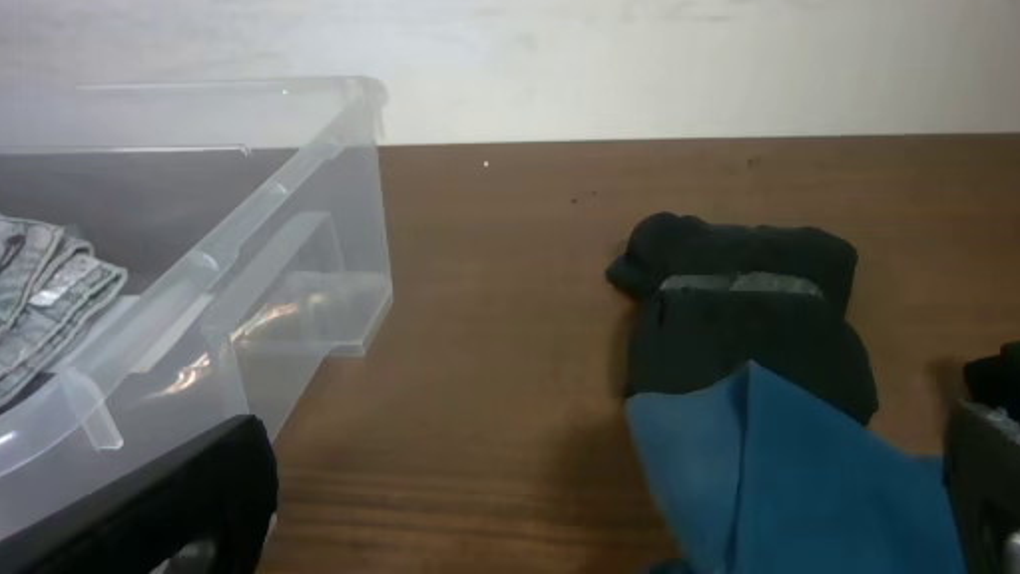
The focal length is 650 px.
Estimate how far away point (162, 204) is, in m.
0.418
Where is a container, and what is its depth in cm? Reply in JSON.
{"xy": [212, 178], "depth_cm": 41.1}
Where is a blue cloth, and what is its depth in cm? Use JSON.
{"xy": [787, 493], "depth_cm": 20.0}
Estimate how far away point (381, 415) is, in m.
0.333
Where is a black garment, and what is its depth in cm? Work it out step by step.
Location: (680, 246)
Opposite edges: (624, 253), (852, 275)
Apparent size = sqrt((852 - 624)^2 + (275 - 253)^2) = 229 px
Actual size ≈ 13.8 cm
Depth = focal length * actual size / apparent size = 650 * 13.8 / 229 = 39.2 cm
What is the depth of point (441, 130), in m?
0.631
